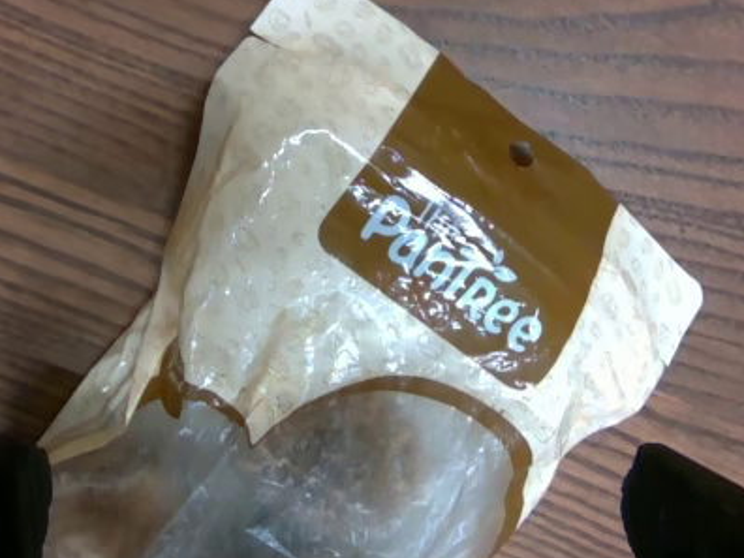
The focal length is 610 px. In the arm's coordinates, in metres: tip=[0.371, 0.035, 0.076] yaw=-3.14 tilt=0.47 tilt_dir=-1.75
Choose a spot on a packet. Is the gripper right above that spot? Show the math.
Packet: pixel (418, 312)
Where the gripper would land: (307, 394)
Offset right in the image ≈ 0.028 m
Offset up in the image ≈ 0.020 m
Image right, in the arm's axes = (cos(yaw), sin(yaw)) = (cos(-3.14), sin(-3.14)) = (-1.000, -0.002)
Image up, in the arm's axes = (-sin(yaw), cos(yaw)) = (0.002, -1.000)
Move = offset right × image right + offset up × image up = 0.028 × (-1.000, -0.002) + 0.020 × (0.002, -1.000) = (-0.028, -0.020) m
New position = tip + move = (0.371, 0.035) + (-0.028, -0.020) = (0.343, 0.015) m
Length of the move = √((-0.028)² + (-0.020)²) = 0.034 m
Lined up (within 0.02 m)? 0.034 ≥ 0.02, so no
